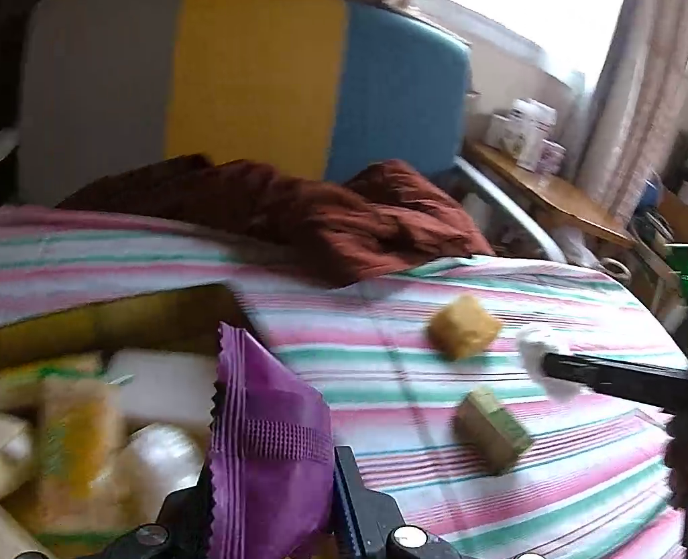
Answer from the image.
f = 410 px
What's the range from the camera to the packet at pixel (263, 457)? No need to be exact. Roughly 8 centimeters.
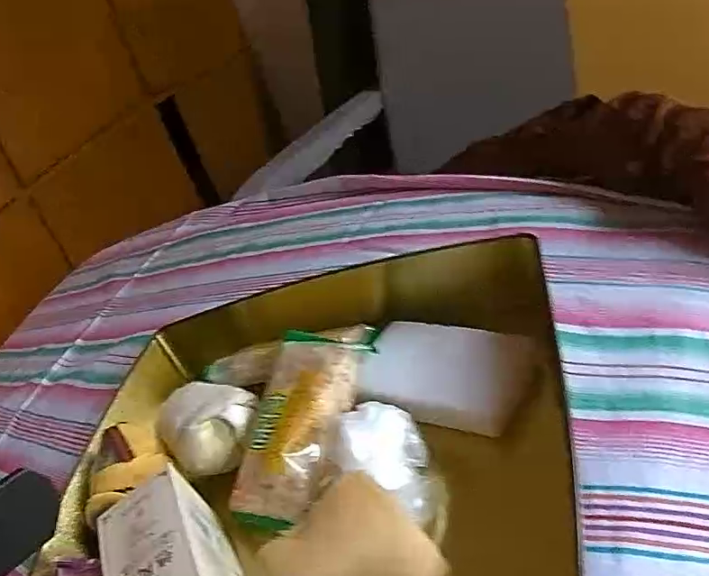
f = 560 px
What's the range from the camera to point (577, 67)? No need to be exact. Roughly 85 centimeters.
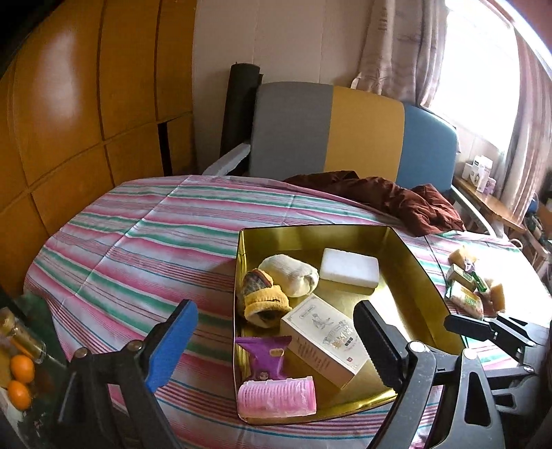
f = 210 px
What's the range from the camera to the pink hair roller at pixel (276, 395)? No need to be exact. Roughly 14 centimeters.
